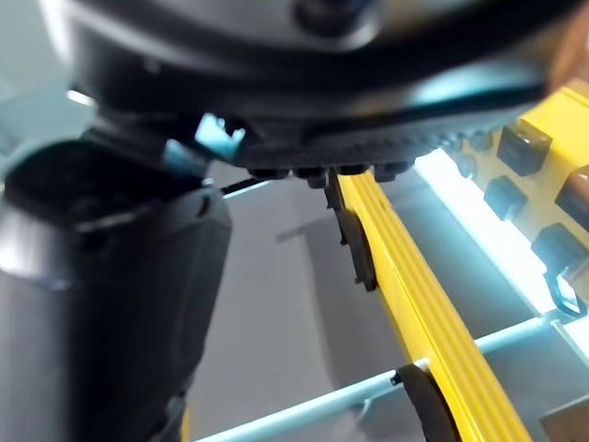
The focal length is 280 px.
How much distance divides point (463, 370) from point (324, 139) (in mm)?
358

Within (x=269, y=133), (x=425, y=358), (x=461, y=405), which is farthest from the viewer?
(x=425, y=358)

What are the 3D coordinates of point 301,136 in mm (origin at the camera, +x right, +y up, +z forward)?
(2, 19, 63)

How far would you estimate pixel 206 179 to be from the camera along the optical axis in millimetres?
69

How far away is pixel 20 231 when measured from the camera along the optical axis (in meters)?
0.04

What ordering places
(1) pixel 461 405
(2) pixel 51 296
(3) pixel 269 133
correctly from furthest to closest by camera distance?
(1) pixel 461 405, (3) pixel 269 133, (2) pixel 51 296

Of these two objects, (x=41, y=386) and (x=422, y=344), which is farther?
(x=422, y=344)

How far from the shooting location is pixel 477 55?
1.73 inches

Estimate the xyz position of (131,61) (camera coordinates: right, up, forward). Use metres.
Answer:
(-0.027, 0.027, 0.049)

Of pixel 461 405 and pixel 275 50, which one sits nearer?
pixel 275 50

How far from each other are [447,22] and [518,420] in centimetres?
38.5

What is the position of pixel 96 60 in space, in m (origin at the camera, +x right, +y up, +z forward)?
(-0.033, 0.027, 0.049)

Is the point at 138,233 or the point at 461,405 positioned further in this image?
the point at 461,405

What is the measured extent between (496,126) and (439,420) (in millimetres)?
438

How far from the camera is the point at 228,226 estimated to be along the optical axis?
7.9cm

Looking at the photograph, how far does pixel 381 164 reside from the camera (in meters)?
0.08

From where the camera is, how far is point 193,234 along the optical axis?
0.06m

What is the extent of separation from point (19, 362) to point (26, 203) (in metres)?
0.02

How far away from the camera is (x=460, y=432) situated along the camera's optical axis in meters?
0.34

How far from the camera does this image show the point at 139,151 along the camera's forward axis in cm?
5.7

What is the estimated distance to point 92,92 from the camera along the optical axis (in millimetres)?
52

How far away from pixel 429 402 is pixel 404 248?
0.21 metres

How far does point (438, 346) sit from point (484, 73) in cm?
36.2
